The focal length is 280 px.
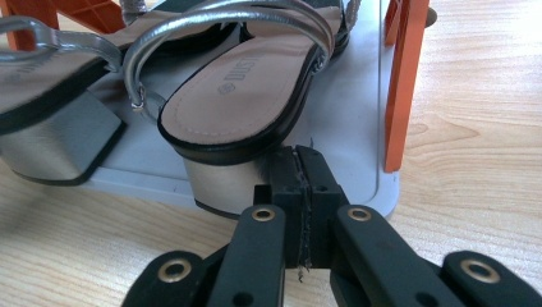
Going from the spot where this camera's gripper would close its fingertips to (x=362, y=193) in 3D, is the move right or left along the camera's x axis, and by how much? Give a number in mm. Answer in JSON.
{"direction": "right", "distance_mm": 34}

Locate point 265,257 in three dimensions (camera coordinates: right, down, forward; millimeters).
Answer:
(-1, 21, 56)

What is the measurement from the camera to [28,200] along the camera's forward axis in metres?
0.169

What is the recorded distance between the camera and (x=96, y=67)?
14.2 centimetres

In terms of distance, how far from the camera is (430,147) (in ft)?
0.500

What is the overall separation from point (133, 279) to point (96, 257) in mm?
26

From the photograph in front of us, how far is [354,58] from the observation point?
0.643 ft

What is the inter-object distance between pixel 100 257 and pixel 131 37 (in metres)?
0.157

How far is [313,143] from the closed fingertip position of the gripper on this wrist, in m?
0.046

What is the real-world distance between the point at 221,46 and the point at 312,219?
19.6 centimetres

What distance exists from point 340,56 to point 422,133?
0.261 feet

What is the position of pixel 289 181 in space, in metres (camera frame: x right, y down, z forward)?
(0.006, 0.008, 0.081)

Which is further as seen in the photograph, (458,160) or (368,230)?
(458,160)

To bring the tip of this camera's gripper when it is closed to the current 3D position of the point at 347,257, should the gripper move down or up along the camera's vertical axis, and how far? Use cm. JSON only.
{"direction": "down", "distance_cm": 1.7}

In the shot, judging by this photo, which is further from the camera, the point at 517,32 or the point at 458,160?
the point at 517,32

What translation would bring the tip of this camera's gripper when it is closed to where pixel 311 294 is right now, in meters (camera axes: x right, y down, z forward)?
(0.008, 0.053, 0.004)

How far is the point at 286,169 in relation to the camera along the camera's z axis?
3.44 inches

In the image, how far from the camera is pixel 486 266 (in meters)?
0.053

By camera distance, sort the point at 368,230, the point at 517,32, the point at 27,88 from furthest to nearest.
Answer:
the point at 517,32 > the point at 27,88 > the point at 368,230

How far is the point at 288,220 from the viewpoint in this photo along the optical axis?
0.076 m

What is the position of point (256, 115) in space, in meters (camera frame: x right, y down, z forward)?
(-0.004, -0.011, 0.083)

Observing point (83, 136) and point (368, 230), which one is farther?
point (83, 136)

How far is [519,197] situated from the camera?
0.424ft

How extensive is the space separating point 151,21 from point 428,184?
0.243 metres

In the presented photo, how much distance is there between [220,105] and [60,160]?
0.349 ft

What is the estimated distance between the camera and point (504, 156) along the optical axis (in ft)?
0.470

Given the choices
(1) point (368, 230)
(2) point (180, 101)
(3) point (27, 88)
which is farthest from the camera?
(3) point (27, 88)
